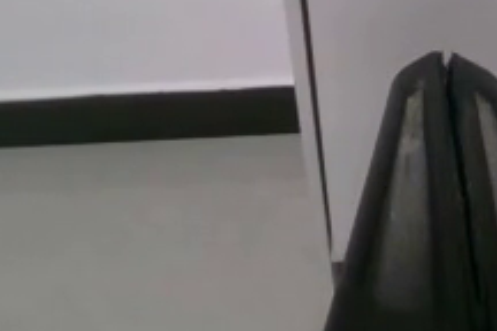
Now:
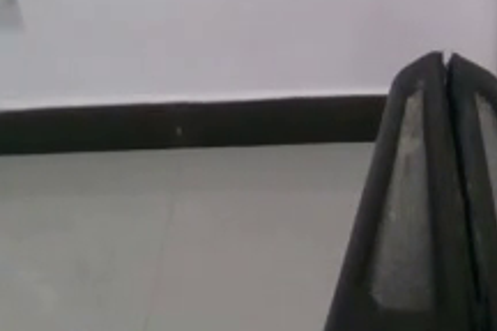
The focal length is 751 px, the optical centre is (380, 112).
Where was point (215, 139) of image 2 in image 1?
[6, 140]
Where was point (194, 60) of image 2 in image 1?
out of view
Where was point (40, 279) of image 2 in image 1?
out of view
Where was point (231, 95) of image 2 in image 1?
[14, 94]
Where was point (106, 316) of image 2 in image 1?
out of view
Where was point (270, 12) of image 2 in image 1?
[35, 6]
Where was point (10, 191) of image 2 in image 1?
out of view
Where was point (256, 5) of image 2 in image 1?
out of view
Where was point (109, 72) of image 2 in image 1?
out of view
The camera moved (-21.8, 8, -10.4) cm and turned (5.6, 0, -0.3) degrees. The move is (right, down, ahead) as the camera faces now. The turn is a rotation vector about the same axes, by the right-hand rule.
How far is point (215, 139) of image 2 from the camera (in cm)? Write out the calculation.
Same point in image 1: (6, 140)
Lens distortion: small
With the camera's turn undone = (6, 140) rotated by (-5.6, 0, 0.3) degrees = (3, 212)
Shift in x = 3 − 215 = -212 px
Pixels from centre = 3 − 380 = -377 px
Depth = (focal length × move right − pixels from centre × move ahead) ÷ shift = (751 × (-21.8) − (-377) × (-10.4)) ÷ (-212) = (-16371.8 − 3920.8) ÷ (-212) = -20292.6 ÷ (-212) = 95.7 cm
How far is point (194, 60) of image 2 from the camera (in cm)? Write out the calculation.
Same point in image 1: out of view, so can't triangulate
Estimated depth ≈ 89.0 cm
